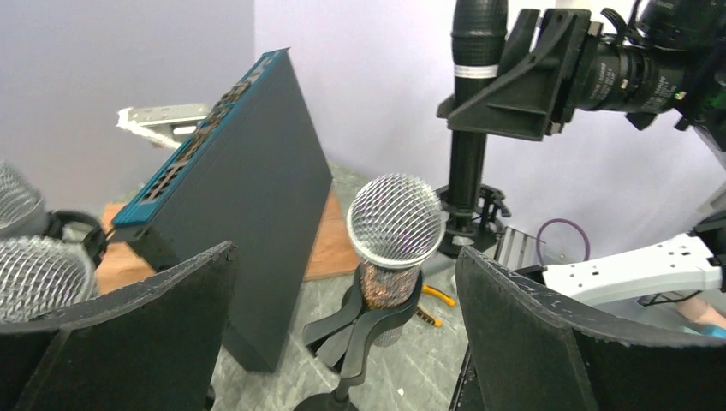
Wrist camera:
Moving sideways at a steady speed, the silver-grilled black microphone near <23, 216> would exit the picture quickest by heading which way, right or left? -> left
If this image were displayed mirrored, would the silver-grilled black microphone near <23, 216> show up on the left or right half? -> right
